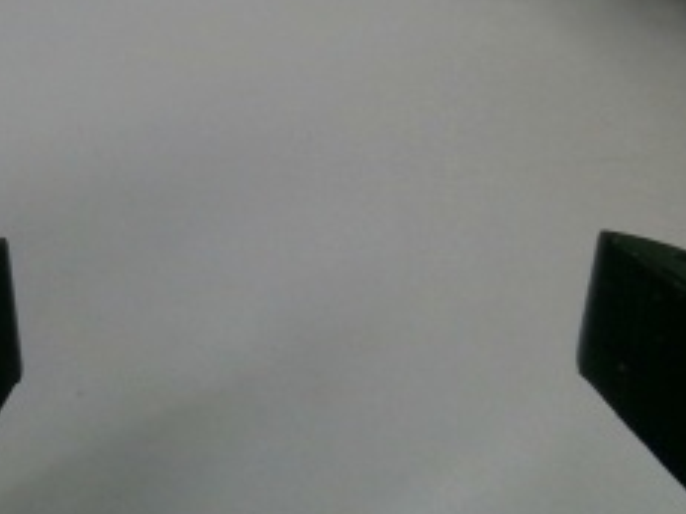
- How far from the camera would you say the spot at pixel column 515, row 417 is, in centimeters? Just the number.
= 17.3
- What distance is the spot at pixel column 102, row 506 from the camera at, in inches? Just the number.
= 5.0
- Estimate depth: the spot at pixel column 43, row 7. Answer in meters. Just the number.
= 0.217
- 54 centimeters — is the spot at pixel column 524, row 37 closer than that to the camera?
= Yes
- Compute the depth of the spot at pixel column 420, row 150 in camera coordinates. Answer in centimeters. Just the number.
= 22.8
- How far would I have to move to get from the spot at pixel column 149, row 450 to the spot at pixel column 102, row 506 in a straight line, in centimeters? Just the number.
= 1.5
